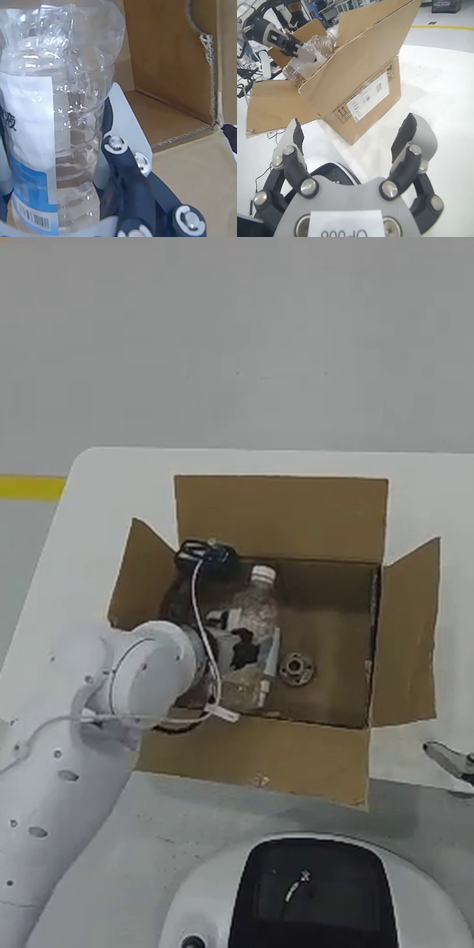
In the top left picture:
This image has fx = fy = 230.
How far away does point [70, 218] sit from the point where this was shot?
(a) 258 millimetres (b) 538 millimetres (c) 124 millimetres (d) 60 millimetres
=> c
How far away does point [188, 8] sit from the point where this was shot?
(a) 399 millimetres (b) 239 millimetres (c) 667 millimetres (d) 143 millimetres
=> b
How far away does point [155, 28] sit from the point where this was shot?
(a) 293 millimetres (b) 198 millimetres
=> a
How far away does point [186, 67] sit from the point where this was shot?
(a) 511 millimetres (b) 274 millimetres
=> b
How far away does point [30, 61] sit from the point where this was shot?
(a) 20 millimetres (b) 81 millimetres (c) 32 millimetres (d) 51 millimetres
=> b
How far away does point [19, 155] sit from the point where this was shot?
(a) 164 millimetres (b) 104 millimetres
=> b
